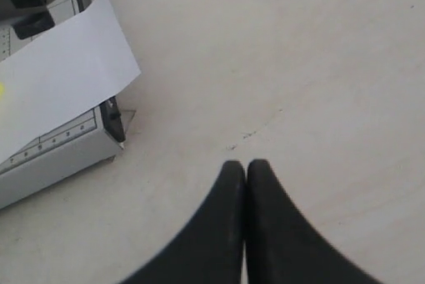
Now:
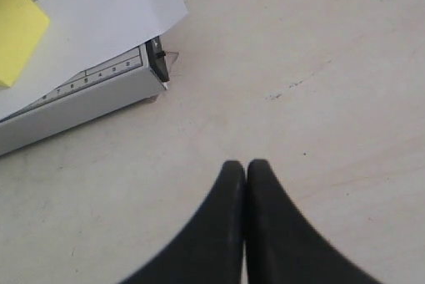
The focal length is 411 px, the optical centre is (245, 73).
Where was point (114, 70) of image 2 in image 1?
[68, 135]
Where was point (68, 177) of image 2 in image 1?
[24, 249]
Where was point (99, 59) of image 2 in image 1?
[53, 125]
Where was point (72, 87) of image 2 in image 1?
[26, 155]
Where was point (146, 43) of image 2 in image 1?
[100, 105]
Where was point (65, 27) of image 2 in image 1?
[18, 94]
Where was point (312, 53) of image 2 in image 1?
[264, 103]
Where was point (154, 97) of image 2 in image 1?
[111, 158]
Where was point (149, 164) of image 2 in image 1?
[107, 228]
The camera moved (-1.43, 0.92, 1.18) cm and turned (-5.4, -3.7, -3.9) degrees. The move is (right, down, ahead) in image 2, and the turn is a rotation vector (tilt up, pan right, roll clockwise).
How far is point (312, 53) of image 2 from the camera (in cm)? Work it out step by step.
Same point in image 1: (264, 103)
Lens distortion: small
Corrected for the turn = (264, 103) rotated by (5.4, 3.7, 3.9) degrees = (290, 66)
Disparity in x = 290 − 312 = -22 px
Pixels from centre = 290 − 245 = 45 px
Depth = (focal length × move right − pixels from centre × move ahead) ÷ disparity = (411 × (-1.43) − 45 × 1.18) ÷ (-22) = (-587.73 − 53.1) ÷ (-22) = -640.83 ÷ (-22) = 29.1 cm
